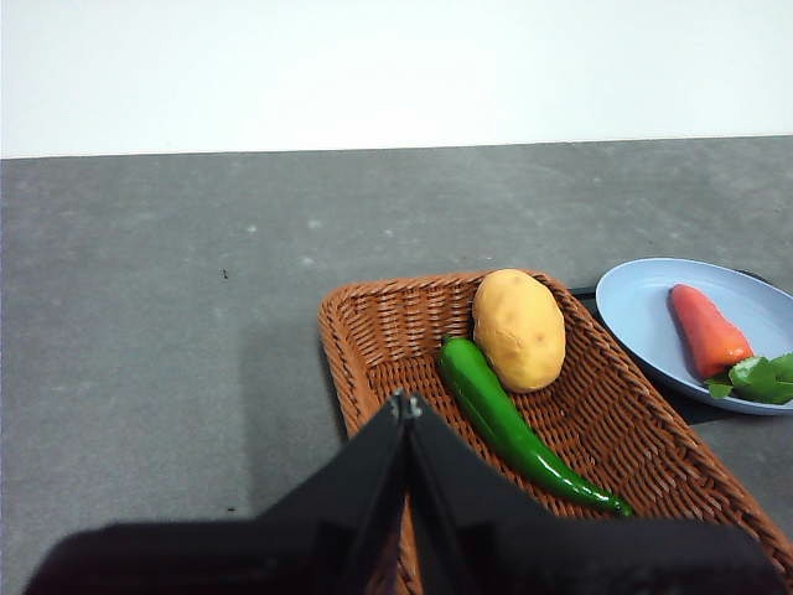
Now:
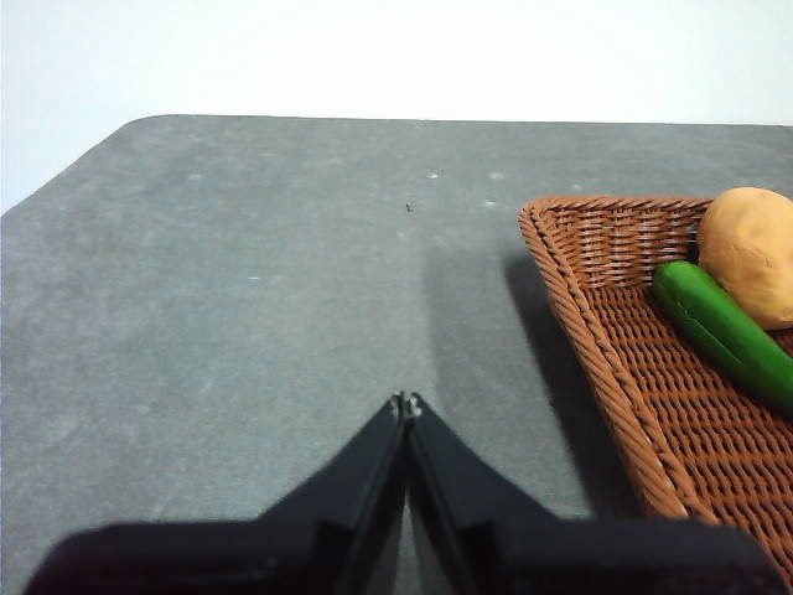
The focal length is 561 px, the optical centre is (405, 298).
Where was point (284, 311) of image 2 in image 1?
[94, 428]
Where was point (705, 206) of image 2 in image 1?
[479, 280]
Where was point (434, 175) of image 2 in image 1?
[252, 228]
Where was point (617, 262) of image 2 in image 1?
[412, 335]
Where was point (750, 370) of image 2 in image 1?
[504, 445]
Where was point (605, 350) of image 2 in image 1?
hidden
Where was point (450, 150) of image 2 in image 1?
[269, 193]
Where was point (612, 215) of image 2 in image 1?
[404, 296]
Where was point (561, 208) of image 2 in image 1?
[359, 296]
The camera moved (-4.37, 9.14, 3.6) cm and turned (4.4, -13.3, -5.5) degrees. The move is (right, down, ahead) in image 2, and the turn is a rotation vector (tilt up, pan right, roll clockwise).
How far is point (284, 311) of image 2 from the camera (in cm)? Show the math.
Same point in image 1: (94, 428)
Lens distortion: small
Without the rotation = (94, 428) rotated by (-4.4, 13.3, 5.5) degrees = (232, 437)
Parallax in y = 437 - 311 = 126 px
Pixels from centre = 437 - 298 = 139 px
Depth = (focal length * move down - pixels from centre * move ahead) / parallax = (561 * 9.14 - 139 * 3.6) / 126 = (5127.54 - 500.4) / 126 = 4627.14 / 126 = 36.7 cm
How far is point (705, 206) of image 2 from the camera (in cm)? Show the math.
Same point in image 1: (479, 280)
Lens distortion: small
Without the rotation = (479, 280) rotated by (-4.4, 13.3, 5.5) degrees = (618, 338)
Parallax in y = 338 - 206 = 132 px
Pixels from centre = 338 - 298 = 40 px
Depth = (focal length * move down - pixels from centre * move ahead) / parallax = (561 * 9.14 - 40 * 3.6) / 132 = (5127.54 - 144) / 132 = 4983.54 / 132 = 37.8 cm
